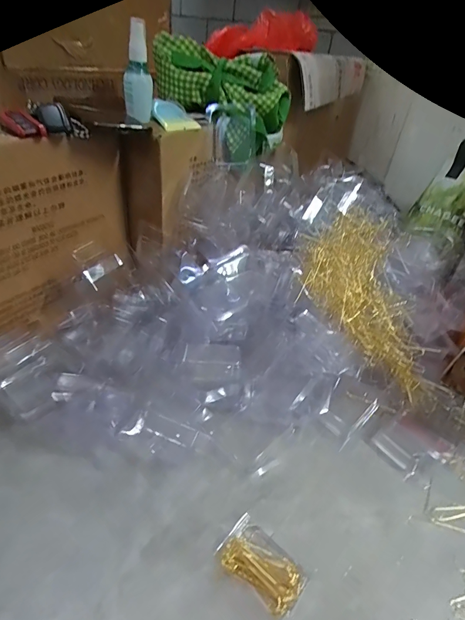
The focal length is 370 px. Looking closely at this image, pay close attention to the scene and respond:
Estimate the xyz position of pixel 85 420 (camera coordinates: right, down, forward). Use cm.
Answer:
(-17.5, 13.2, 43.9)

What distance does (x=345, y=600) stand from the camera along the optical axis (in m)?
0.330

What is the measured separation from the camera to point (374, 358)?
1.535 feet

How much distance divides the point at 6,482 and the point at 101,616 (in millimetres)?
171

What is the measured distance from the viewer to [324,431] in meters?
0.466

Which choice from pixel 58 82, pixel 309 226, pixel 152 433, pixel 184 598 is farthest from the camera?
pixel 58 82

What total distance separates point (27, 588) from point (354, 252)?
1.547 ft

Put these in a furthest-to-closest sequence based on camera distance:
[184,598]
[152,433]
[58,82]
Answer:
[58,82] > [152,433] > [184,598]

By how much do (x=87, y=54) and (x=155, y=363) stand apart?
0.541 metres

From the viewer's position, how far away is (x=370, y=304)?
46.9 cm

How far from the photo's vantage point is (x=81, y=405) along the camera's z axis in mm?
448

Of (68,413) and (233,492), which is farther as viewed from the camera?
(68,413)

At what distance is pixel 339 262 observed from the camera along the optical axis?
44.9cm

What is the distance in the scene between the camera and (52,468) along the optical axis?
403 mm

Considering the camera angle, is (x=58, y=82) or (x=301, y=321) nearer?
(x=301, y=321)

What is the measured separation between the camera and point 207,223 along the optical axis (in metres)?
0.580

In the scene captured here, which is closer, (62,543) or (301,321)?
(62,543)

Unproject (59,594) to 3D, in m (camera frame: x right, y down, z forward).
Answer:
(-0.149, 0.244, 0.317)

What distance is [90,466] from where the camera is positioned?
1.339 ft

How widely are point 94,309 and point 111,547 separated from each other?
0.312 m

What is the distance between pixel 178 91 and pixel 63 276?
0.344m

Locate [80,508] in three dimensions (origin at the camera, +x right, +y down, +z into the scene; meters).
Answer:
(-0.155, 0.202, 0.375)

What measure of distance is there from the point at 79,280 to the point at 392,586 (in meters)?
0.519
